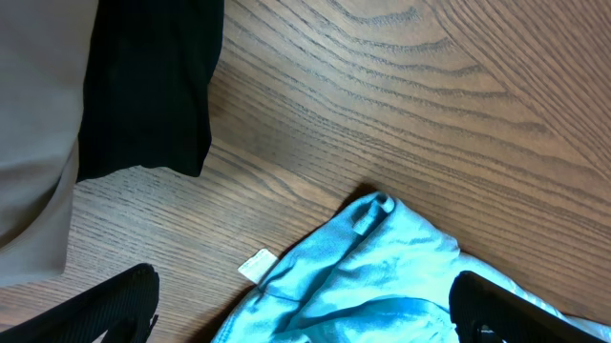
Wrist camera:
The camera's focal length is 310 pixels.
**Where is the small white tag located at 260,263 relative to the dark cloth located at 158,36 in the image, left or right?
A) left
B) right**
B

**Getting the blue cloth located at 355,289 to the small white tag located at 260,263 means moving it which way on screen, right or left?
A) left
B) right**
A

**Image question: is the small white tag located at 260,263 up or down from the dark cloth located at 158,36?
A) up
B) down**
B

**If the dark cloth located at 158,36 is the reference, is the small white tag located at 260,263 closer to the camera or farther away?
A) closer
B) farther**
B

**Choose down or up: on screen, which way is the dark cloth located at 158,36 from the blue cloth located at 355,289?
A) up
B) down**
A

